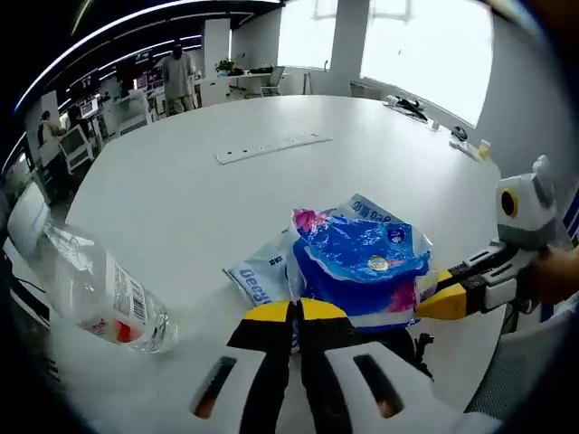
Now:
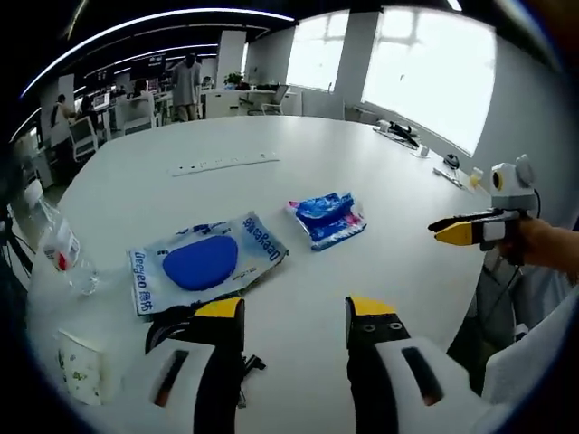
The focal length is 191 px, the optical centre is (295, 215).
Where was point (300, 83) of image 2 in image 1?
[293, 64]
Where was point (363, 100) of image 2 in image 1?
[361, 76]
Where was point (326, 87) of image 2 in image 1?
[321, 65]
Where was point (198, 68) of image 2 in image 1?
[189, 58]
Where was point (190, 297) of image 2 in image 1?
hidden
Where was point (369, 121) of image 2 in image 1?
[373, 96]
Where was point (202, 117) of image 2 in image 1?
[198, 106]
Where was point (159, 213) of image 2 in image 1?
[232, 208]
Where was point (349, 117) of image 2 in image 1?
[355, 94]
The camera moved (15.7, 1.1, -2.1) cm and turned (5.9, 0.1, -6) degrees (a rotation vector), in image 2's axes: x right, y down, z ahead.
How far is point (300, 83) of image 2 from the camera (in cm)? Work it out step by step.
In image 1: (293, 64)
Lens distortion: too large to triangulate
Depth ≈ 346.8 cm
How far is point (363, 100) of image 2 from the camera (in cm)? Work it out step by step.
In image 1: (361, 76)
Lens distortion: too large to triangulate
Depth ≈ 239.5 cm
